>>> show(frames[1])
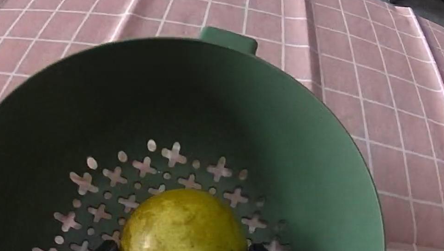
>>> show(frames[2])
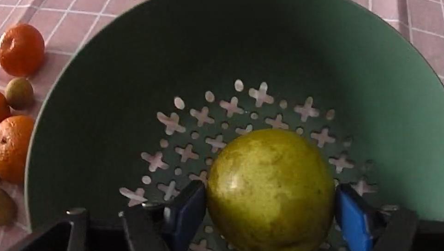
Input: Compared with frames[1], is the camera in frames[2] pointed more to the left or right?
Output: left
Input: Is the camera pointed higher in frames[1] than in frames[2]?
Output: yes
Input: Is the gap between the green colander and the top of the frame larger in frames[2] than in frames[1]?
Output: no
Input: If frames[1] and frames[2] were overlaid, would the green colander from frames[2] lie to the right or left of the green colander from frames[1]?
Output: right
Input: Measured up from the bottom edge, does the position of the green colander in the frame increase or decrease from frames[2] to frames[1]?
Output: decrease
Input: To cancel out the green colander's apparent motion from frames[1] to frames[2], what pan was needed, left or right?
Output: right
